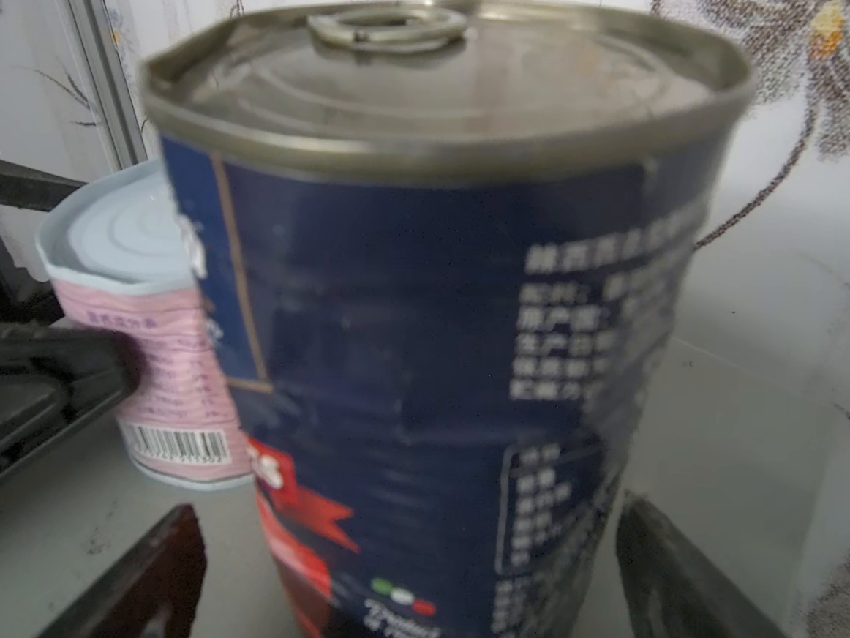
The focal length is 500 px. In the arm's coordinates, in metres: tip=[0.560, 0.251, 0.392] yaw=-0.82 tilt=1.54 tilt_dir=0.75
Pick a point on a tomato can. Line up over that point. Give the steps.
Tomato can: at (446, 323)
Where the gripper would land: (404, 618)
Gap right in the picture ≈ 0.005 m
Gap up in the picture ≈ -0.021 m, ignoring height (the point only appears above the landing spot because of the viewpoint)
Picture right, in the arm's axes = (cos(yaw), sin(yaw)) = (cos(-0.82), sin(-0.82)) = (0.682, -0.731)
Picture up, in the arm's axes = (-sin(yaw), cos(yaw)) = (0.731, 0.682)
Move = gap right * picture right + gap up * picture up = 0.005 * (0.682, -0.731) + (-0.021) * (0.731, 0.682) = (-0.012, -0.018) m
Target = tip + move = (0.560, 0.251) + (-0.012, -0.018) = (0.548, 0.233) m
Distance to move = sqrt((-0.012)^2 + (-0.018)^2) = 0.022 m
Lined up already (within 0.02 m)? 0.022 >= 0.02, so no
